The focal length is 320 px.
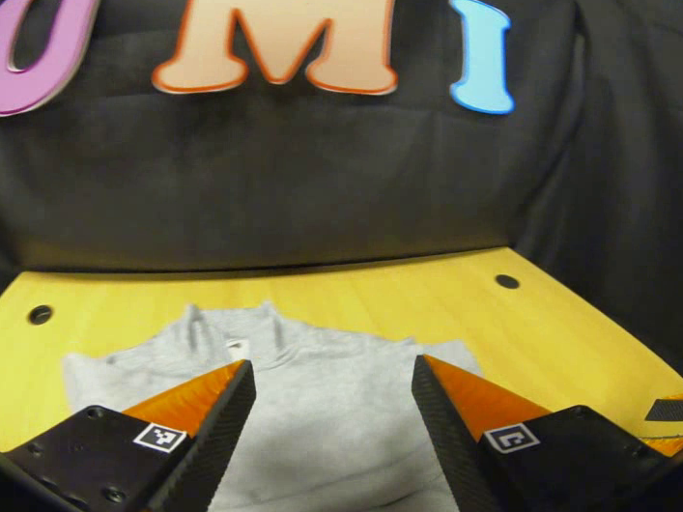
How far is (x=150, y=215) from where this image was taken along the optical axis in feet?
1.192

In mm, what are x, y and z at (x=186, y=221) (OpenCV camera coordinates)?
(-213, -50, 385)

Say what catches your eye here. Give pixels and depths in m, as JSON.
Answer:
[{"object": "garment", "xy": [320, 429], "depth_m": 0.236}]

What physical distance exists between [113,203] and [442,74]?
53.1 centimetres

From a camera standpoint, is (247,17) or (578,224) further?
(578,224)

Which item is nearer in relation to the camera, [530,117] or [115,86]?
[115,86]

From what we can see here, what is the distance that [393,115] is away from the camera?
1.305ft

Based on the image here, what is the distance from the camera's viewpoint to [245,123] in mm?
346

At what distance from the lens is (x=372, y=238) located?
19.16 inches

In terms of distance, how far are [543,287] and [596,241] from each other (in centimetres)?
26.3

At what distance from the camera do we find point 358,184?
0.437 meters

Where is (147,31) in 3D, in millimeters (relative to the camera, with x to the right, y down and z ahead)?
(-249, -316, 228)

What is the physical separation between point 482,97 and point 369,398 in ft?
1.696

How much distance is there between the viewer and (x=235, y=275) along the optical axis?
44.4 cm

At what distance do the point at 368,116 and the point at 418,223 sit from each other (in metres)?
0.216

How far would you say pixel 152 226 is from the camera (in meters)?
0.372

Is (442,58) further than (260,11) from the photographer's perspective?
Yes

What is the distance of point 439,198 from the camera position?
49.0 cm
